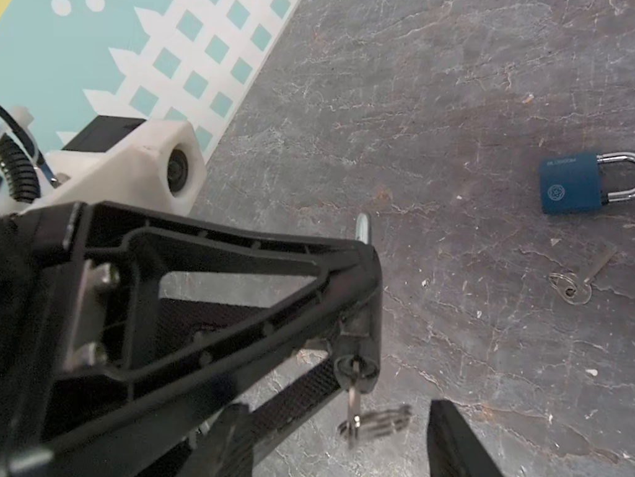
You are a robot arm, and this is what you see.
1. To centre the loose key located at (x=577, y=281) by trimming the frame, which side should I trim, right or left?
A) right
B) left
B
2. Starting at the middle of the photo, does the path to the loose key located at (x=577, y=281) head towards or away from the right border?
A) away from
B) towards
B
